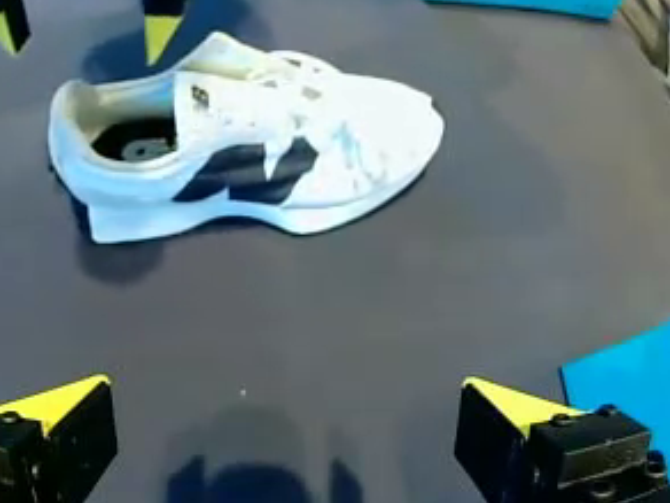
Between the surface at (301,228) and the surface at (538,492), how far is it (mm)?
292 millimetres
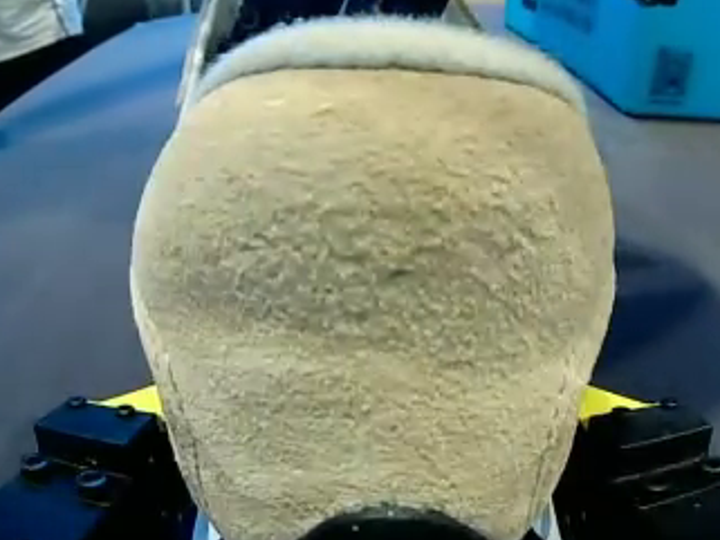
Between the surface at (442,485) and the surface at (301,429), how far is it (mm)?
21 millimetres
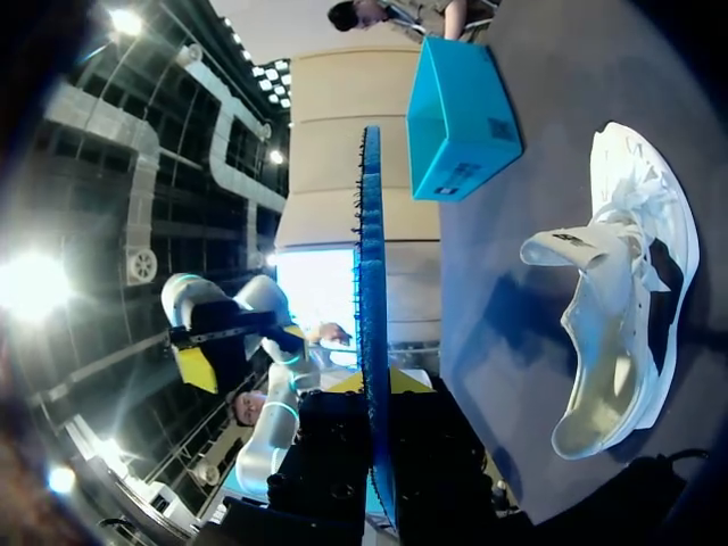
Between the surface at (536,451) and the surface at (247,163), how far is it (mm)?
6345 millimetres
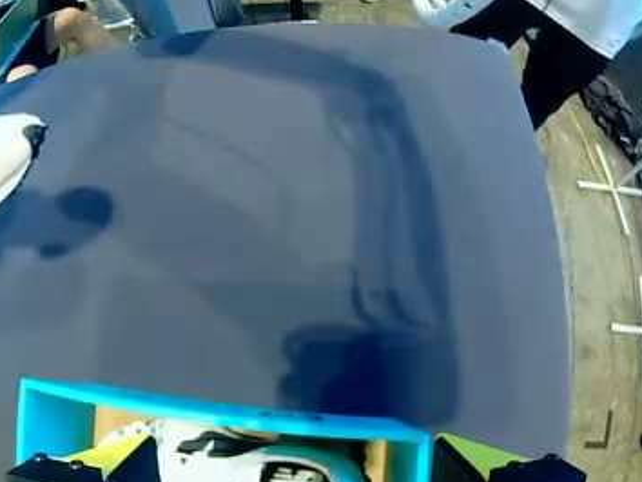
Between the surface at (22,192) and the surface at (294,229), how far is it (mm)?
492 millimetres
